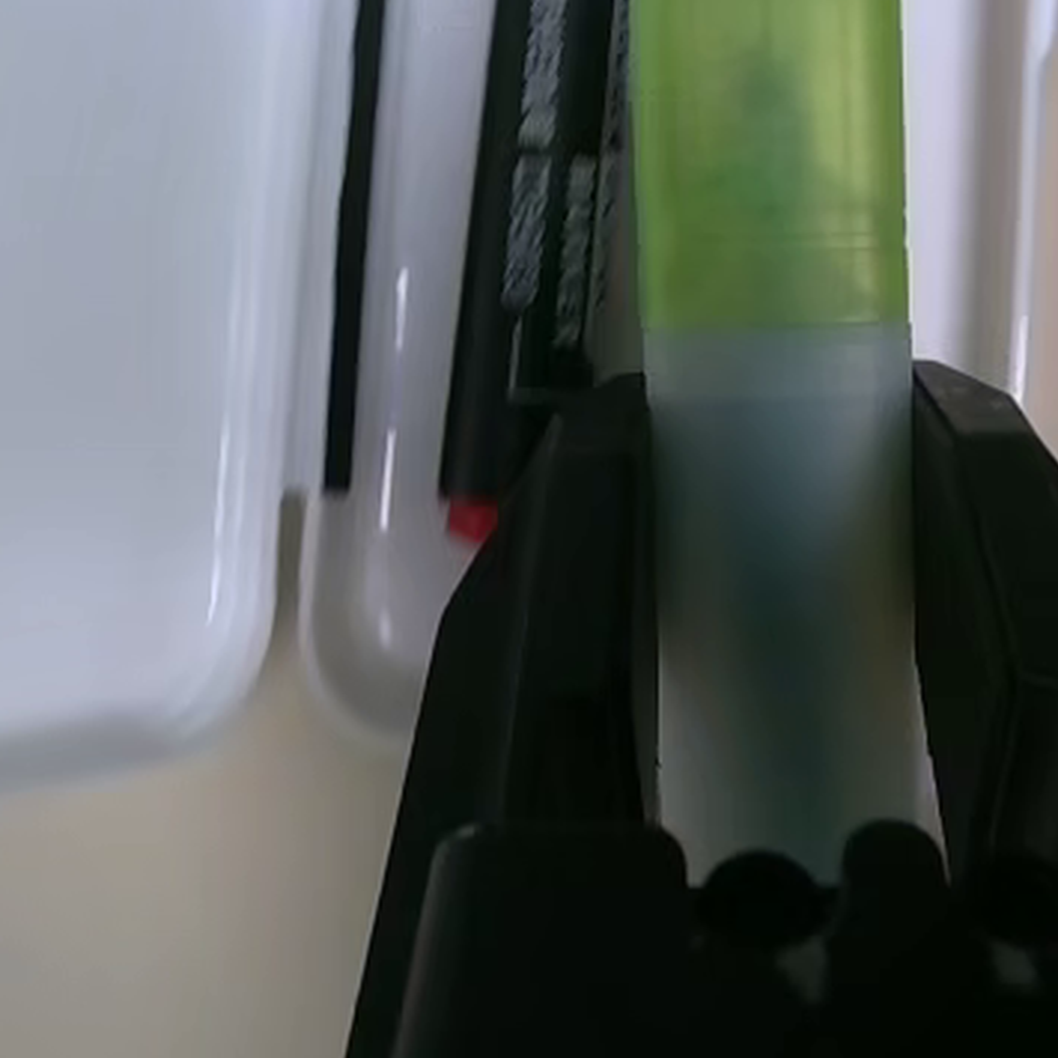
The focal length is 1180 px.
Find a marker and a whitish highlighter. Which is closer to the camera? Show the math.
Marker: at (552, 138), depth ≈ 14.1 cm
Whitish highlighter: at (770, 183), depth ≈ 10.2 cm
Compare the depths: 10.2 < 14.1
Closer: whitish highlighter
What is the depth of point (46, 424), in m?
0.12
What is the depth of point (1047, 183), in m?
0.15
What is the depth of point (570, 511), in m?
0.09
